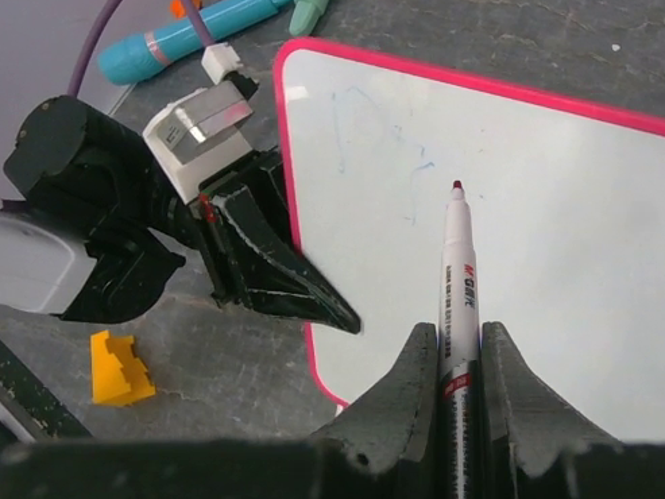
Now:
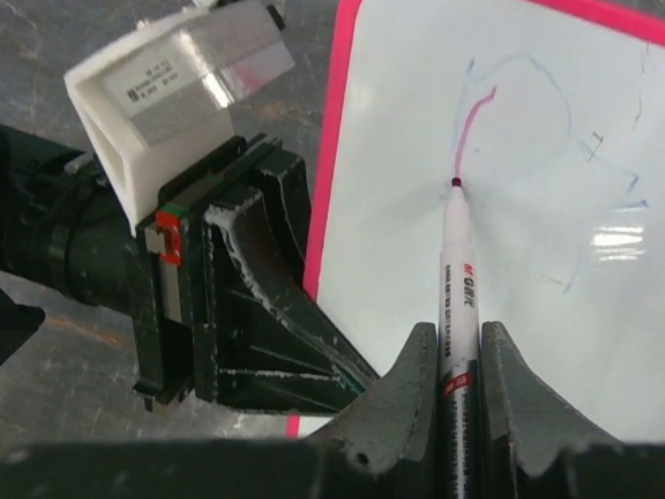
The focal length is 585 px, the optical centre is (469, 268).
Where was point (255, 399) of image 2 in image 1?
[276, 310]
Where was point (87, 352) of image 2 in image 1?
[215, 319]
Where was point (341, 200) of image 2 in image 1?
[290, 170]
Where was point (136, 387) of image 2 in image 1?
[211, 297]
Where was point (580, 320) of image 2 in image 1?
[409, 212]
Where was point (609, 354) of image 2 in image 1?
[430, 231]
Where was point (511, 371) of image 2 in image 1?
on the gripper
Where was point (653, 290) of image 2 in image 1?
[433, 183]
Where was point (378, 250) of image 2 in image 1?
[312, 195]
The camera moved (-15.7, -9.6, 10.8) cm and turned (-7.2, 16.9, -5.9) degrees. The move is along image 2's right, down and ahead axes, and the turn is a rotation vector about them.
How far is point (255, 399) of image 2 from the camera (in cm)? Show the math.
Same point in image 1: (276, 310)
Lens distortion: small
Corrected for the turn = (276, 310) rotated by (7.2, -16.9, 5.9) degrees = (57, 203)
Parallax in x = 57 - 255 = -198 px
Pixels from centre = 57 - 469 = -412 px
Depth = (focal length · move right - pixels from centre · move ahead) / parallax = (585 · (-15.7) - (-412) · 10.8) / (-198) = (-9184.5 - (-4449.6)) / (-198) = -4734.9 / (-198) = 23.9 cm
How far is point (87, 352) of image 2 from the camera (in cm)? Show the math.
Same point in image 1: (215, 319)
Lens distortion: small
Corrected for the turn = (215, 319) rotated by (7.2, -16.9, 5.9) degrees = (-29, 206)
Parallax in y = 206 - 352 = -146 px
Pixels from centre = 206 - 268 = -62 px
Depth = (focal length · move down - pixels from centre · move ahead) / parallax = (585 · (-9.6) - (-62) · 10.8) / (-146) = (-5616 - (-669.6)) / (-146) = -4946.4 / (-146) = 33.9 cm
